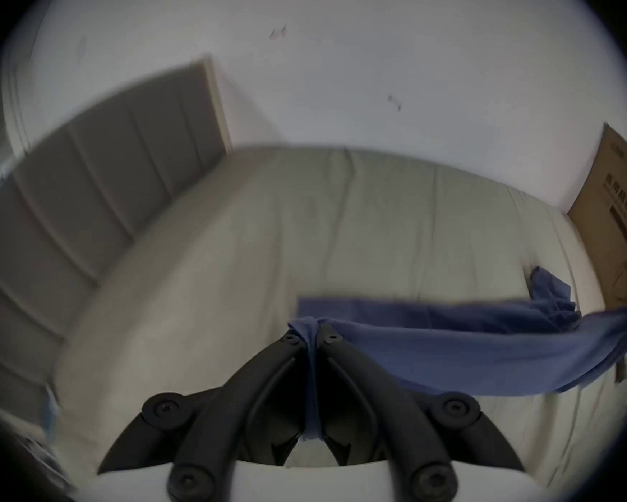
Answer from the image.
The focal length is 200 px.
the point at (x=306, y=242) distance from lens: 32.9cm.
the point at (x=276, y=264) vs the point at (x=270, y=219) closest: The point at (x=276, y=264).
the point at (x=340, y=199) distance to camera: 39.7cm.
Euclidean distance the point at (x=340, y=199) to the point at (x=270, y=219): 14.2cm.
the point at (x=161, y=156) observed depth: 39.7cm.
